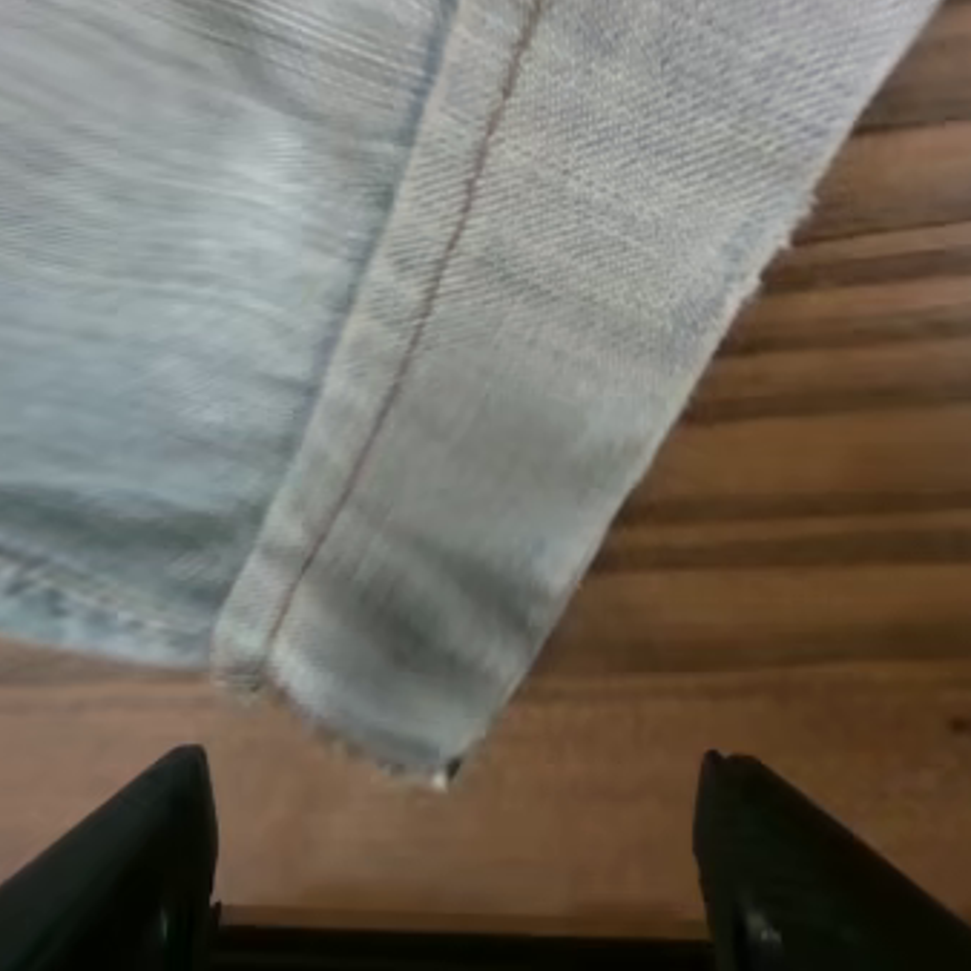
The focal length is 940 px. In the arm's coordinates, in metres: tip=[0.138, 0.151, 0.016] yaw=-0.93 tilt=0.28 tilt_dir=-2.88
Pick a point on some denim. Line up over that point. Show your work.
Denim: at (162, 271)
Going straight down, the gripper lands at: (499, 593)
Offset right in the picture: about -0.035 m
Offset up in the picture: about 0.042 m
Picture right, in the arm's axes = (cos(yaw), sin(yaw)) = (cos(-0.93), sin(-0.93)) = (0.598, -0.802)
Picture up, in the arm's axes = (-sin(yaw), cos(yaw)) = (0.802, 0.598)
Move = offset right * picture right + offset up * picture up = -0.035 * (0.598, -0.802) + 0.042 * (0.802, 0.598) = (0.013, 0.053) m
Target = tip + move = (0.138, 0.151) + (0.013, 0.053) = (0.151, 0.204) m
Distance to move = sqrt(0.013^2 + 0.053^2) = 0.055 m
Lined up already (within 0.02 m)? 0.055 >= 0.02, so no
